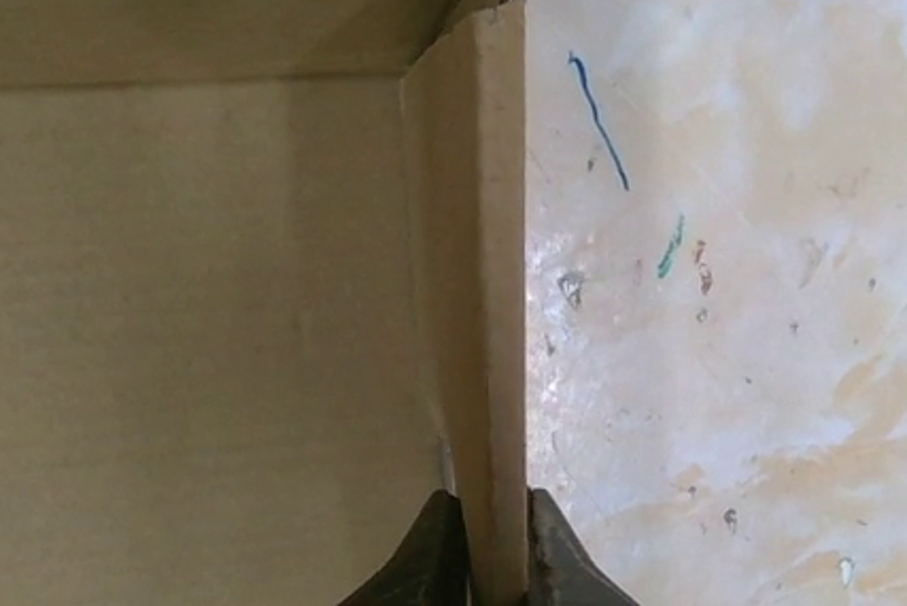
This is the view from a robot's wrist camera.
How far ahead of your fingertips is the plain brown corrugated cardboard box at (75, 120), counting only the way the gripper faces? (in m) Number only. 0.039
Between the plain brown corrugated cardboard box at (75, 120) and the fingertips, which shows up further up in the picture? the plain brown corrugated cardboard box at (75, 120)
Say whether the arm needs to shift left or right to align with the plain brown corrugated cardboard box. left
